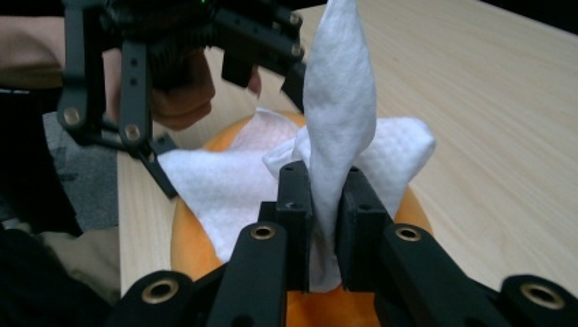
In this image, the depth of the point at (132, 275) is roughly 19.8 cm.
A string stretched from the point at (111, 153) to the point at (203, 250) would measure 142.2 cm.
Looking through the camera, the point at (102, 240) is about 30.4 cm away.
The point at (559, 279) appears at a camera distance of 18.4 cm.
